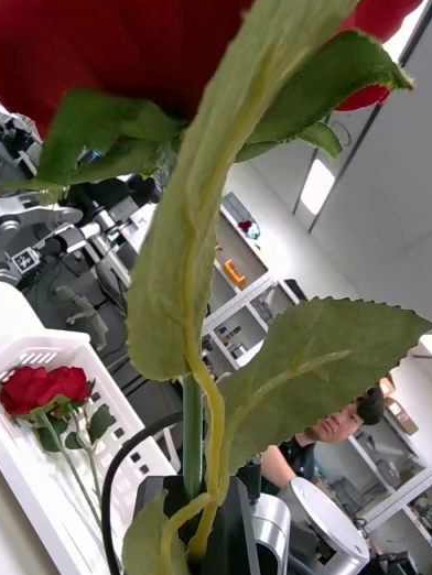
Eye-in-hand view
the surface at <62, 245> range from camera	193 cm.
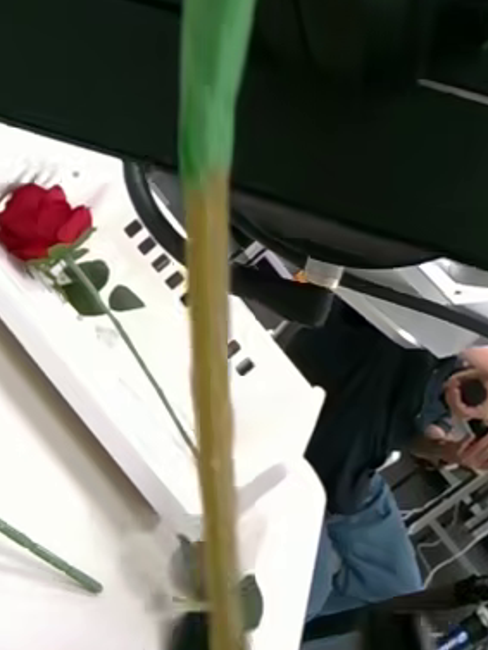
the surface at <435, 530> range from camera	400 cm.
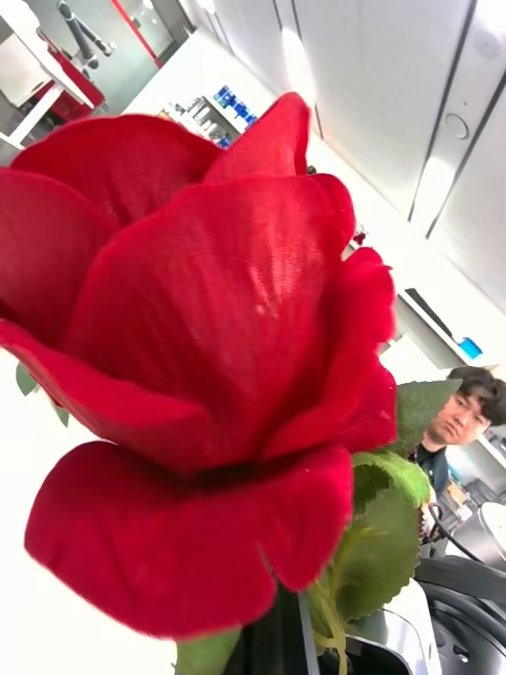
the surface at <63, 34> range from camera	497 cm.
